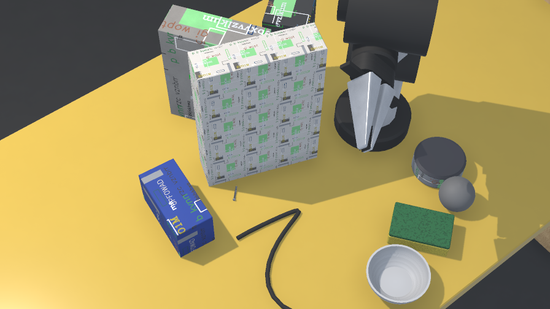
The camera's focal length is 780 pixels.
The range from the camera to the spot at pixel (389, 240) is 121 cm.
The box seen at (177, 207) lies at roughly 117 cm from the camera.
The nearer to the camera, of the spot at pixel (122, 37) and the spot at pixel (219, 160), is the spot at pixel (219, 160).
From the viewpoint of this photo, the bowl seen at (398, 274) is 118 cm away.
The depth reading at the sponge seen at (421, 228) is 120 cm.
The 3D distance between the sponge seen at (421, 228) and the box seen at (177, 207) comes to 37 cm.
